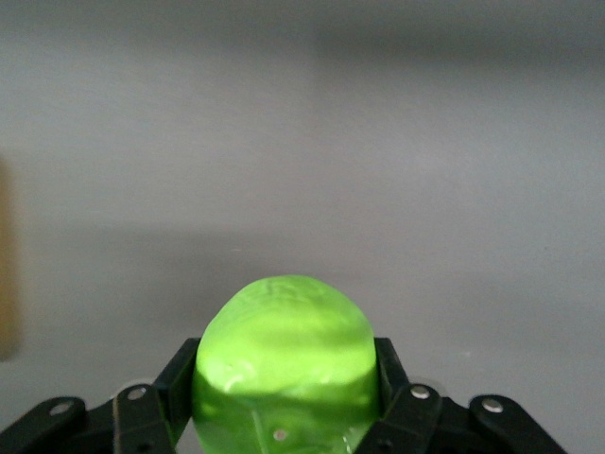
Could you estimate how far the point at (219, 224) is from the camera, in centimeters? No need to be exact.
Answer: 40 cm
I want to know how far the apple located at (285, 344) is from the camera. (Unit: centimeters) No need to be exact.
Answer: 12 cm
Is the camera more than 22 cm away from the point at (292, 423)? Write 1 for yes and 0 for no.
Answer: 0
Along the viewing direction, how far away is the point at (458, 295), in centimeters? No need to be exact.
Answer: 41 cm
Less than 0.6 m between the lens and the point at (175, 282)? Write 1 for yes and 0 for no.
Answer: 1
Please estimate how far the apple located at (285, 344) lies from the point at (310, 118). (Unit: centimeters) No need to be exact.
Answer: 30 cm
